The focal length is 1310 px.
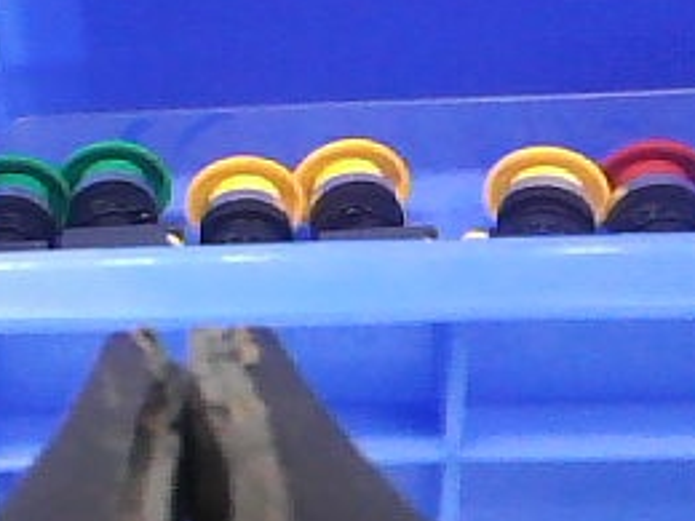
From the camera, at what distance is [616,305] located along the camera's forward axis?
17.3 centimetres

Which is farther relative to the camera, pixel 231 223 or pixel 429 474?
pixel 231 223

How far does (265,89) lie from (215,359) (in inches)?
15.64

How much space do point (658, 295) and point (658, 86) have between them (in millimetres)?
359

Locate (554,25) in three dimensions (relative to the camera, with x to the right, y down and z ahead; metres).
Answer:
(0.077, -0.088, 0.495)

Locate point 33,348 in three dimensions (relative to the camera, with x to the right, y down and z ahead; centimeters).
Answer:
(-4.3, 1.2, 17.8)

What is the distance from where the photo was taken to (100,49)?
48.6 cm

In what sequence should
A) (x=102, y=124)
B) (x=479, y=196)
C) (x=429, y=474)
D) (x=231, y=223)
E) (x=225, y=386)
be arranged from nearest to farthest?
(x=225, y=386) < (x=429, y=474) < (x=231, y=223) < (x=479, y=196) < (x=102, y=124)

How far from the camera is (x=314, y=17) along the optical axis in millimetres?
485

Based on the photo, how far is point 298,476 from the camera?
93 millimetres

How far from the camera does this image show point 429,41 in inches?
19.51

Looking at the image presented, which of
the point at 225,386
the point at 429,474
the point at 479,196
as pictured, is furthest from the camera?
the point at 479,196

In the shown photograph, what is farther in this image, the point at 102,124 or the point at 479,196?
the point at 102,124

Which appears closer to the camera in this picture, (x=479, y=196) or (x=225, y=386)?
(x=225, y=386)

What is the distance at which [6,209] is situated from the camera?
40.1cm

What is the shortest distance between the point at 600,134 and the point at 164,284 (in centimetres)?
34.4

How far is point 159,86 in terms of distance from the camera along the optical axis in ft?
1.635

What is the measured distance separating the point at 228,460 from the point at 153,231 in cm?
30.3

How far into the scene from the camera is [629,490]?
0.204 m

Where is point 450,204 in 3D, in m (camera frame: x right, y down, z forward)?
(0.035, -0.020, 0.458)

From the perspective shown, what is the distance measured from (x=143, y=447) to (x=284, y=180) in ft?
1.052

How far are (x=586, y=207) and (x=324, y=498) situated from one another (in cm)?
33.3

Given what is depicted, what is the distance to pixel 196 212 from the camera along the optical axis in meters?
0.417
